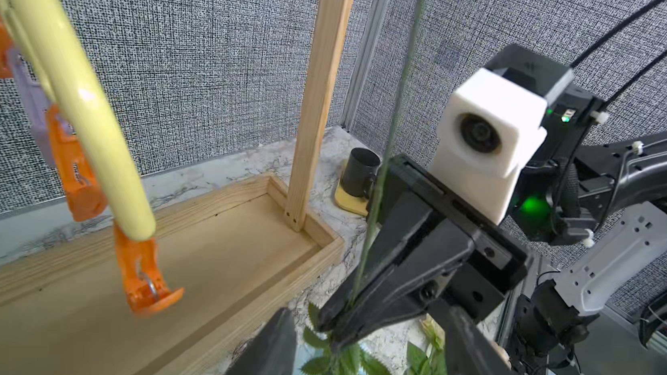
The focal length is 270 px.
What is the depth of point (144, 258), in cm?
13.4
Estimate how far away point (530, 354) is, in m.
0.503
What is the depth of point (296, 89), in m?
0.793
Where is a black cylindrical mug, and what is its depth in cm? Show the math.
Position in the image: (357, 180)
Opposite edges: (353, 196), (367, 149)
Size in the image = sqrt((367 - 353)^2 + (196 - 149)^2) = 49 px
Actual size: about 12.0 cm
Depth = focal length * actual size / size in the image = 270 * 12.0 / 49 = 66.1 cm
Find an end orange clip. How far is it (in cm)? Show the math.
Position in the image: (148, 294)
Opposite edges: (114, 224), (163, 309)
Size in the image = sqrt((163 - 114)^2 + (309 - 224)^2) = 98 px
Actual size: about 4.8 cm
Depth = focal length * actual size / size in the image = 270 * 4.8 / 98 = 13.2 cm
